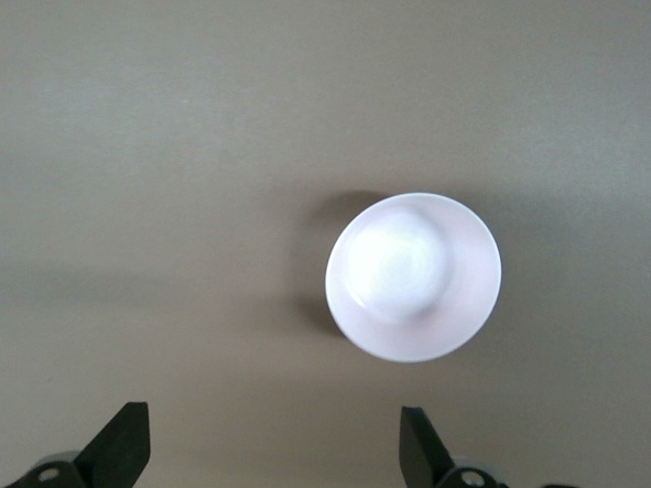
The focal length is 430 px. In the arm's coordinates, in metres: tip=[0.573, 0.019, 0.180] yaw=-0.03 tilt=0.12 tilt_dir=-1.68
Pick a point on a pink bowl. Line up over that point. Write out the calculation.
Pink bowl: pixel (413, 277)
Going straight down, the gripper lands at: (291, 301)
Error right in the image ~ 0.097 m
Error up in the image ~ 0.018 m
Image right, in the arm's axes = (cos(yaw), sin(yaw)) = (cos(-0.03), sin(-0.03)) = (1.000, -0.030)
Image up, in the arm's axes = (-sin(yaw), cos(yaw)) = (0.030, 1.000)
Move = error right * image right + error up * image up = 0.097 * (1.000, -0.030) + 0.018 * (0.030, 1.000) = (0.098, 0.015) m
Target = tip + move = (0.573, 0.019) + (0.098, 0.015) = (0.671, 0.034) m
Distance to move = sqrt(0.098**2 + 0.015**2) = 0.099 m
Already lined up (within 0.02 m)? 0.099 >= 0.02, so no
